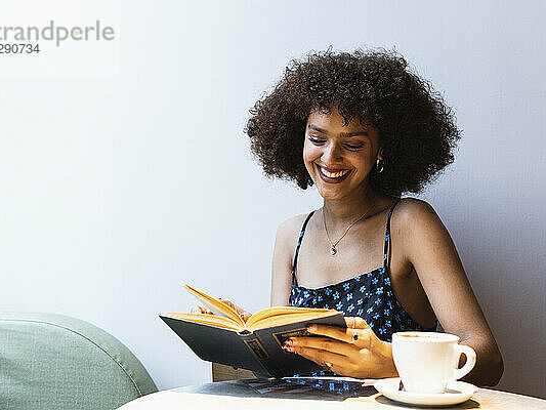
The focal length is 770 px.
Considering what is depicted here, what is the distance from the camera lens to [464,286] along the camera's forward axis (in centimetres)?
138

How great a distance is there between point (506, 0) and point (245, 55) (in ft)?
2.04

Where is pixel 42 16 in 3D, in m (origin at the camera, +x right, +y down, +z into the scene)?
(-0.60, -0.49, 2.00)

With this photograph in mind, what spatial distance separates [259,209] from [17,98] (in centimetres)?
71

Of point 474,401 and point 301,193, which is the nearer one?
point 474,401

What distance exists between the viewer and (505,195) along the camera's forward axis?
1.71 metres

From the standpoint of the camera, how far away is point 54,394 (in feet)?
5.84

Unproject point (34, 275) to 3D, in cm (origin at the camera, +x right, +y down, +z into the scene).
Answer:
(-62, 18, 200)

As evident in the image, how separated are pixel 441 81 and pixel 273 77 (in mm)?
403

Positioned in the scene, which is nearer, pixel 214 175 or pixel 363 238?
pixel 363 238

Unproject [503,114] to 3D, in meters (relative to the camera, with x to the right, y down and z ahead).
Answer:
(0.51, -0.20, 1.71)

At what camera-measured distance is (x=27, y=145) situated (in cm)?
201

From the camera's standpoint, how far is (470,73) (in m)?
1.73

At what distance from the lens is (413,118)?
1.56m

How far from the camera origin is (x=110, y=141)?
1967 millimetres

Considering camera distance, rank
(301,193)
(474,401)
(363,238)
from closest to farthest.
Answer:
(474,401) < (363,238) < (301,193)

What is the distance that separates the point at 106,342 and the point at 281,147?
0.63 m

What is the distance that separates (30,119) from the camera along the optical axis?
6.58 ft

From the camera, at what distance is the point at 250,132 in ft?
5.69

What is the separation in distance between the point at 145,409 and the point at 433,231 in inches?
26.2

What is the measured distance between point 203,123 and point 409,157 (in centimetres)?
56

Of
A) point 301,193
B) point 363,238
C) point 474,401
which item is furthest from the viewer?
point 301,193

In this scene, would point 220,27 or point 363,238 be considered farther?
point 220,27
